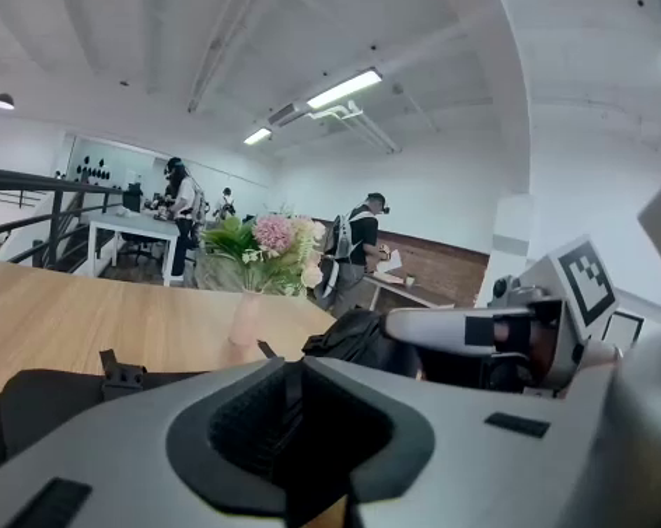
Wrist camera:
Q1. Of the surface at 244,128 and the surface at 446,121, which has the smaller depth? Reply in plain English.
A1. Looking at the surface at 244,128 and the surface at 446,121, what sits nearer the lens is the surface at 446,121.

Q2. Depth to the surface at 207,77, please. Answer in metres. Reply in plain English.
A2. Measured from the camera, the surface at 207,77 is 2.49 m away.

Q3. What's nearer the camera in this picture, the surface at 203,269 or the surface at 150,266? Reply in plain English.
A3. Comparing the surface at 203,269 and the surface at 150,266, the smaller distance from the camera belongs to the surface at 150,266.

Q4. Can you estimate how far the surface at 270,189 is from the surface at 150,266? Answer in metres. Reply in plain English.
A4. The real-world distance between the surface at 150,266 and the surface at 270,189 is approximately 3.82 m.

